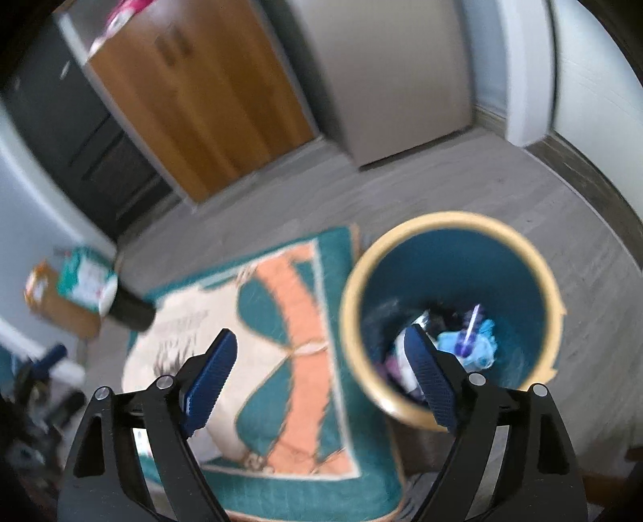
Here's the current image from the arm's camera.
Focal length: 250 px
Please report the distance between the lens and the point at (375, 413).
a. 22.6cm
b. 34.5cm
a. 22.6cm

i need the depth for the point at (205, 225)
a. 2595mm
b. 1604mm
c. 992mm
c. 992mm

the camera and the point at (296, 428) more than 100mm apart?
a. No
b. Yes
b. Yes

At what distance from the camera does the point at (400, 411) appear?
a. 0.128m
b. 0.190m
b. 0.190m

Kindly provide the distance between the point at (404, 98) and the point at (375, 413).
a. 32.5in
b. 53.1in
a. 32.5in

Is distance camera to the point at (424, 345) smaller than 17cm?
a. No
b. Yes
b. Yes

